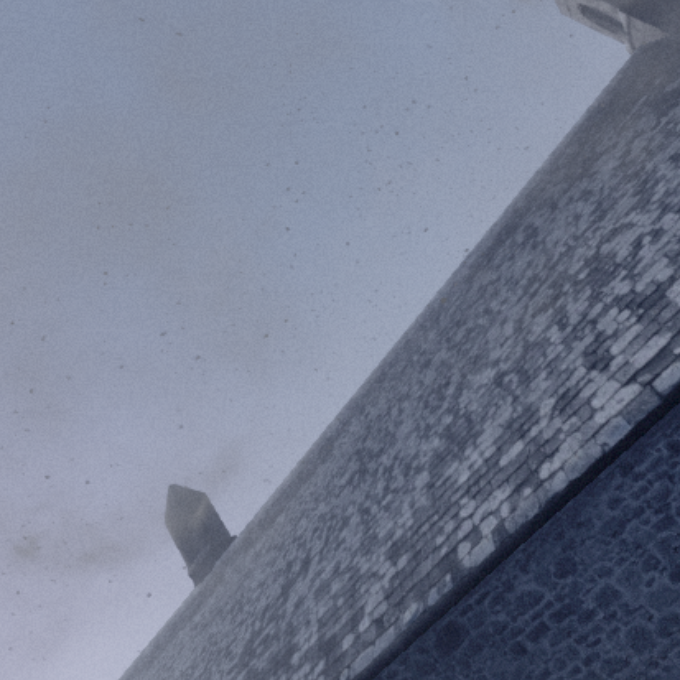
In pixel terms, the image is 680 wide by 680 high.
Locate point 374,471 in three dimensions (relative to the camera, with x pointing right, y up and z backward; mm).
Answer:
(862, -3209, -12890)

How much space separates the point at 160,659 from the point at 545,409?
741 inches

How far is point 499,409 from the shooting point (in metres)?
9.80

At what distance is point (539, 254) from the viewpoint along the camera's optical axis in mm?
11698

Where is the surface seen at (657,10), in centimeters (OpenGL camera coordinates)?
(749, 774, -1223)

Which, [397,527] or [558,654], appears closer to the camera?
[558,654]

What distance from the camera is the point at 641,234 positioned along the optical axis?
903 cm

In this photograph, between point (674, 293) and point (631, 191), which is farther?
point (631, 191)

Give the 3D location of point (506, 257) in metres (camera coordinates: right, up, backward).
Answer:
(4.19, 2.06, -13.17)

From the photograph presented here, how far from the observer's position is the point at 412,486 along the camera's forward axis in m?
10.9

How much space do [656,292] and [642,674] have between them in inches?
207

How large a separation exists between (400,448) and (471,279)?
5208mm

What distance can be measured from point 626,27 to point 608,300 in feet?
28.6

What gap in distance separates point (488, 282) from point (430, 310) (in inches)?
108

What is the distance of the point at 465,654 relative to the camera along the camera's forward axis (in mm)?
8251

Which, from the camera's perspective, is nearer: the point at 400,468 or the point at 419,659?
the point at 419,659

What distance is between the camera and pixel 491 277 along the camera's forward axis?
13.3m

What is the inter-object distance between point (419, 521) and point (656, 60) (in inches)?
456

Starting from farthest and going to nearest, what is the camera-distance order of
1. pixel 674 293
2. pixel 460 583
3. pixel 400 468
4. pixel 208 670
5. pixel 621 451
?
pixel 208 670 > pixel 400 468 > pixel 460 583 > pixel 674 293 > pixel 621 451

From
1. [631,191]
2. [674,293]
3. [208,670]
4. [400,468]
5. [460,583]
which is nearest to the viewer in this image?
[674,293]

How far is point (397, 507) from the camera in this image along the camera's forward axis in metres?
11.0

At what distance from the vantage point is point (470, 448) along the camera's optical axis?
9919mm

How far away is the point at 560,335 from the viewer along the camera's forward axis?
9433 mm
